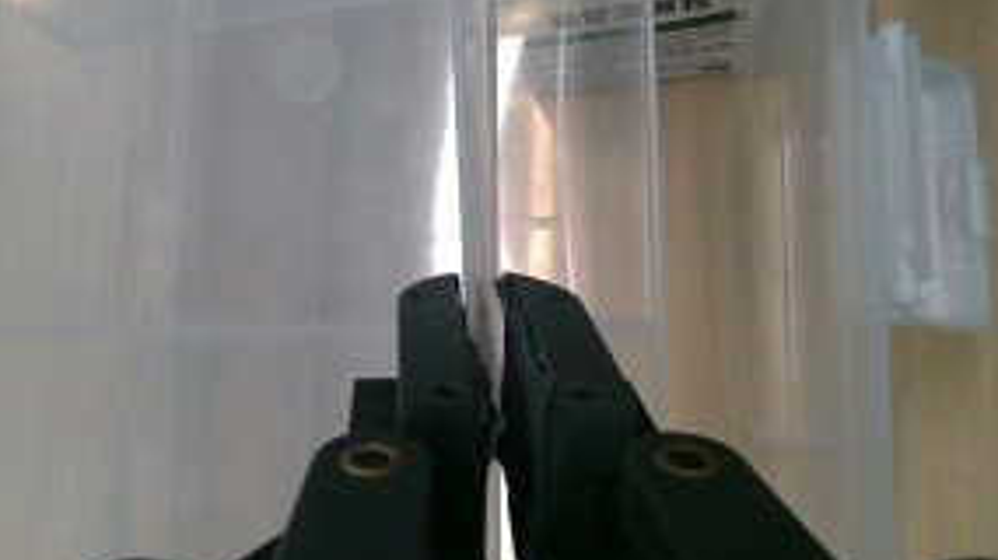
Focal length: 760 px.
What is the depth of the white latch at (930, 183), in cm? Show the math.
Physical size ≈ 6.7 cm
Edges: (922, 58), (941, 324)
Size in pixels = √((941 - 922)² + (324 - 58)²) = 267 px
Distance = focal length × physical size / size in pixels = 760 × 6.7 / 267 = 19.1 cm
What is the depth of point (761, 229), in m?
0.257
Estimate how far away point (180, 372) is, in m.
0.206
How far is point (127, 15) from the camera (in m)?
0.222
